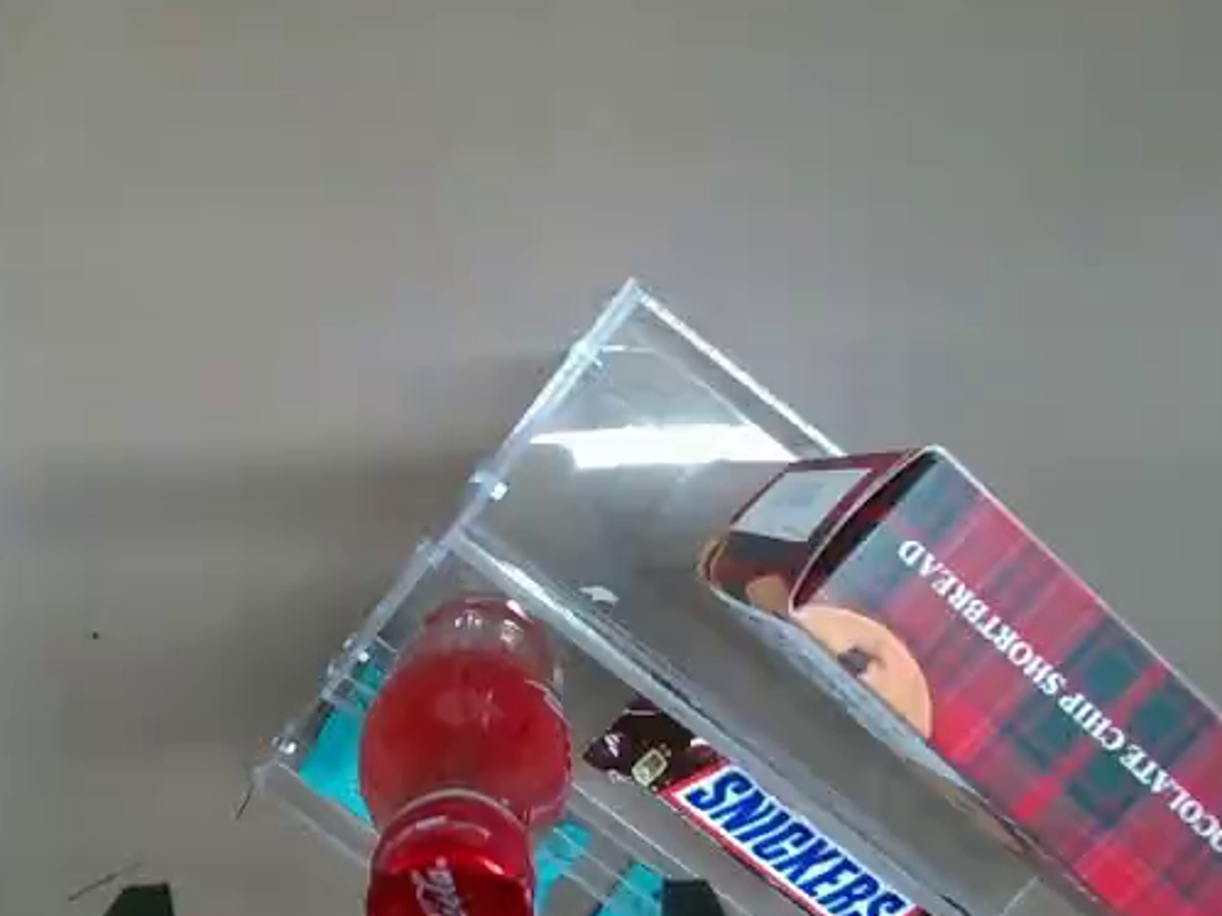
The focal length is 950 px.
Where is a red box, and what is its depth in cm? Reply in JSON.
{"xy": [885, 554], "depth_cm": 17.1}
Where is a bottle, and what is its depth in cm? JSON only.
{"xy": [466, 750], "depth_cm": 19.3}
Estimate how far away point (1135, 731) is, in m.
0.172
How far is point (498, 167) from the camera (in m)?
0.387
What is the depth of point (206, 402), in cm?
40.1
